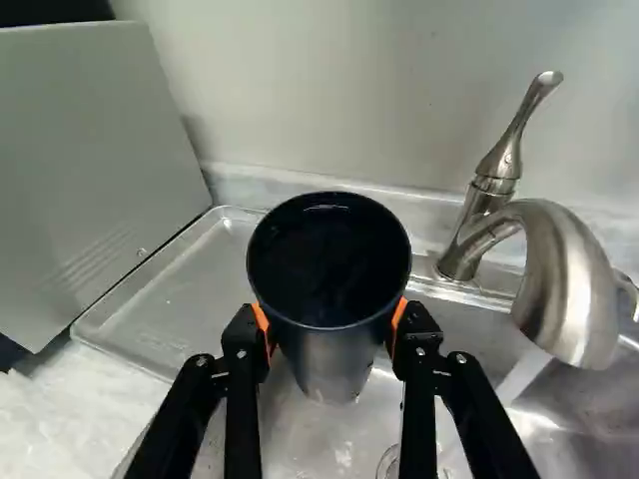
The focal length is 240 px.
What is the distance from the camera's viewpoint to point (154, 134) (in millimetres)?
357

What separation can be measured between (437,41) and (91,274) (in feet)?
1.778

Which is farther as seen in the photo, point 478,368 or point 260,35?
point 260,35

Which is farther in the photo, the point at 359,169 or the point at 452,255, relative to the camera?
the point at 359,169

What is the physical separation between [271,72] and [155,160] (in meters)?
0.227

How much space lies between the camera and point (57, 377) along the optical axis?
0.905 ft

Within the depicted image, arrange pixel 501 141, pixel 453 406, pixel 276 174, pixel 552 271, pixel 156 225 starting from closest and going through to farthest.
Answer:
pixel 453 406 → pixel 552 271 → pixel 501 141 → pixel 156 225 → pixel 276 174

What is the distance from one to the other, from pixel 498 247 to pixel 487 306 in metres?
0.123

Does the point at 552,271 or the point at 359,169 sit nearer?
the point at 552,271

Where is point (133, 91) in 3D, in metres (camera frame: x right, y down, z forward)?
(-0.265, -0.216, 0.317)

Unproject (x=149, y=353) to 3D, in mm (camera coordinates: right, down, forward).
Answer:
(-224, 130, 297)

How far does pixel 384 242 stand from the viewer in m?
0.130

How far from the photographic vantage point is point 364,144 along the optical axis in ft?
1.325

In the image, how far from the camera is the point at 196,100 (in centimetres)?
44.0

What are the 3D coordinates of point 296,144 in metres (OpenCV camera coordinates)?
(-0.059, -0.195, 0.439)

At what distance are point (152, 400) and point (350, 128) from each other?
45.4cm

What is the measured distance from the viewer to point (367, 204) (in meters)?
0.128

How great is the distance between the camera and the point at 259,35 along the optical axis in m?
0.347

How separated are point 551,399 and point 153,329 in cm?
63.2

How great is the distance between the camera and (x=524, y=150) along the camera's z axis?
1.129 ft

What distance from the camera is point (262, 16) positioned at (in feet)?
1.085

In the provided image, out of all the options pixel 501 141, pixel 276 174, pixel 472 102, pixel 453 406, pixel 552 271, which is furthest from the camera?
pixel 276 174

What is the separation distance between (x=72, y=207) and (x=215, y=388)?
32.2 cm
